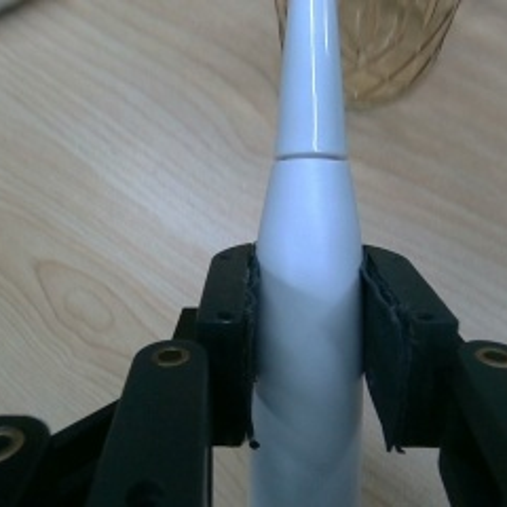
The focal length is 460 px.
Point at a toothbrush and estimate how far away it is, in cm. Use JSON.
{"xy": [307, 400], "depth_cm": 9.1}
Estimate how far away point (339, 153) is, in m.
0.096
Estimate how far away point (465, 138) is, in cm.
19.0
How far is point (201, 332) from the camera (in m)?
0.075
